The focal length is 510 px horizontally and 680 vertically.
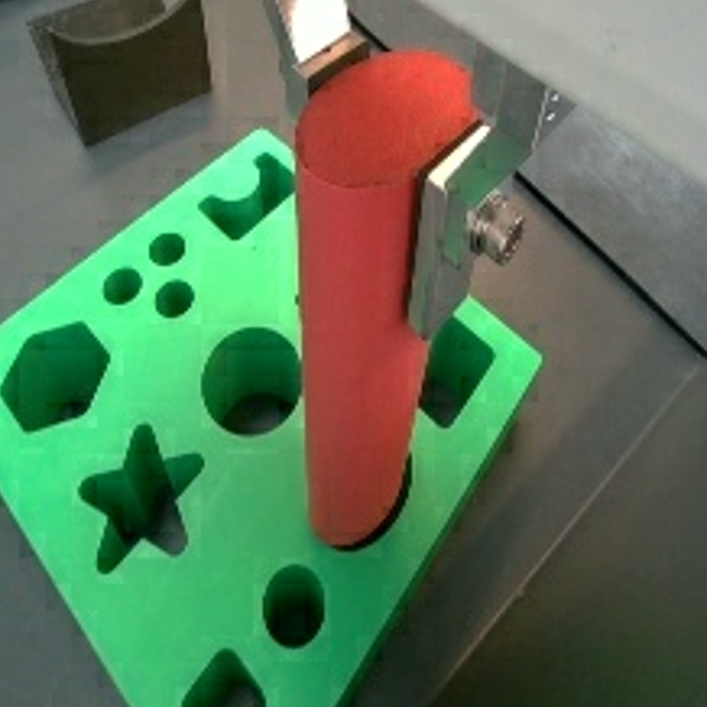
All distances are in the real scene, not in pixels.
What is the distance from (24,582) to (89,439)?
0.074 metres

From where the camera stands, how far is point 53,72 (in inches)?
17.42

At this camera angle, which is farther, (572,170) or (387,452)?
(572,170)

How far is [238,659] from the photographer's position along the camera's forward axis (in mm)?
209

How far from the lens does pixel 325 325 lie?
148 millimetres

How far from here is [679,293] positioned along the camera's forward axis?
1.193 ft

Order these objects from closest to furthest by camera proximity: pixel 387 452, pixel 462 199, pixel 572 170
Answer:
pixel 462 199, pixel 387 452, pixel 572 170

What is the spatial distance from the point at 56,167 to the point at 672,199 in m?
0.476

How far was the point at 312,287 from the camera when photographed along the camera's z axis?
5.68 inches

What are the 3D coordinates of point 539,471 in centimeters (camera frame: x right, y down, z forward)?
(11.3, 5.4, 30.7)

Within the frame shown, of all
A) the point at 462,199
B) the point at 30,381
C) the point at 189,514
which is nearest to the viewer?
the point at 462,199

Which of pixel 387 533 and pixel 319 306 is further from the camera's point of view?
pixel 387 533

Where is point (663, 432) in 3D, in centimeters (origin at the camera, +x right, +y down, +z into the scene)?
(18.6, 3.6, 30.5)

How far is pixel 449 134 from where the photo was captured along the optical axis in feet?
0.413

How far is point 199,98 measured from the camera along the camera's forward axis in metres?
0.462

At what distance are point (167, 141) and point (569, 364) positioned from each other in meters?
0.348

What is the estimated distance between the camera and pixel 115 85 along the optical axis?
16.15 inches

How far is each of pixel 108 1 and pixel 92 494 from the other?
0.388m

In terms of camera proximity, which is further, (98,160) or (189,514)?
(98,160)

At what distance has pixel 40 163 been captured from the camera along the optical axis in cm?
40.8

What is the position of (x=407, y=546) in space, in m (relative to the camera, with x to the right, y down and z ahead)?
(0.024, 0.066, 0.230)

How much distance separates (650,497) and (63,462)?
0.923ft

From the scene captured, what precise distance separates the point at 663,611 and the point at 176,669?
17.9cm
